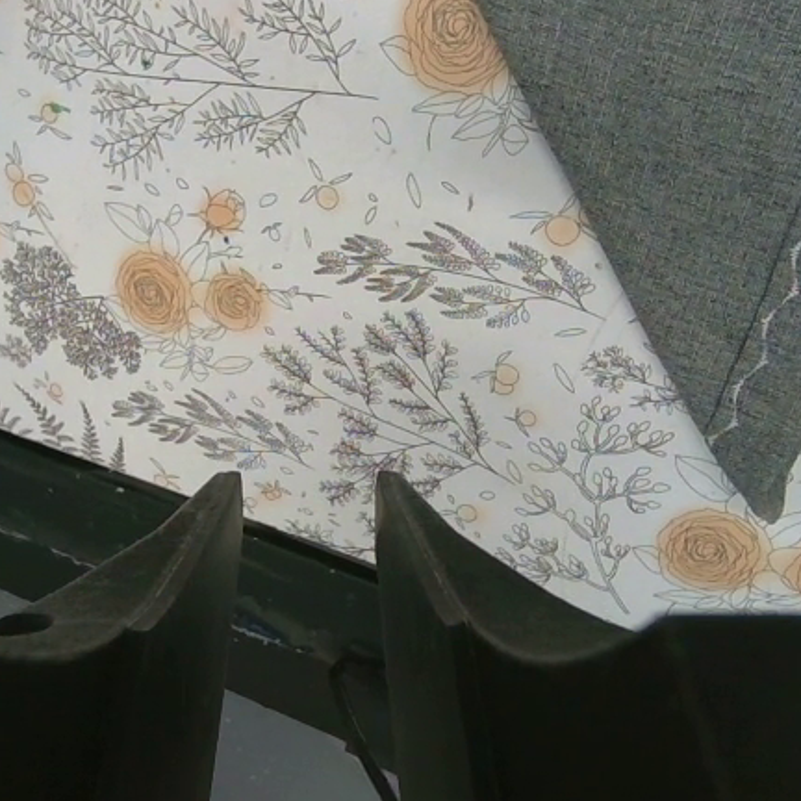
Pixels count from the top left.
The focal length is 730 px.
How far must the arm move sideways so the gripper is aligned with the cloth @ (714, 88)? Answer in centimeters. right: 12.5 cm
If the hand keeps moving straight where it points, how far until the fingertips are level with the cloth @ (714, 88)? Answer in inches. 5.4 in
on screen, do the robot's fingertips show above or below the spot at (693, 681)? above
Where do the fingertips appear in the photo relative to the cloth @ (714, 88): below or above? below
